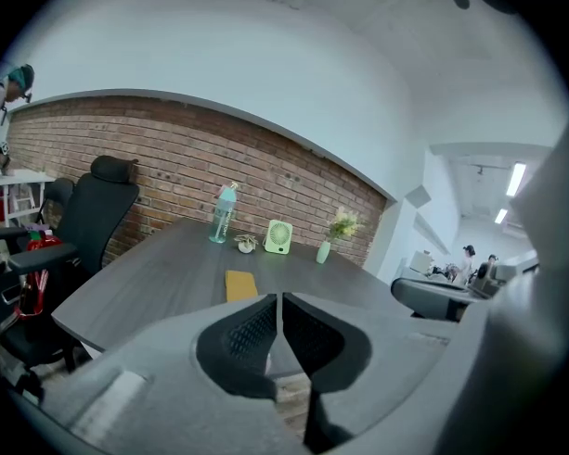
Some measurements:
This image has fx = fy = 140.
Work out how far the calculator at column 239, row 285 is from the camera's viewpoint.
344 mm, roughly.
What is the true 3D distance from pixel column 355, row 209 to the calculator at column 239, row 285?
Roughly 1167 mm.
distance camera pixel column 337, row 133
Maybe 805 mm.
Estimate depth: pixel column 355, row 209.
Pixel column 355, row 209 sits about 1180 mm away.
In terms of depth, which comes first from the camera: pixel column 384, row 275 or pixel column 179, row 304?
Should be pixel column 179, row 304.
Give me the depth of pixel column 403, row 167.
About 1124 mm.
Can you tell me whether pixel column 374, row 218 or pixel column 172, row 293 is closer to the camera?
It looks like pixel column 172, row 293 is nearer.
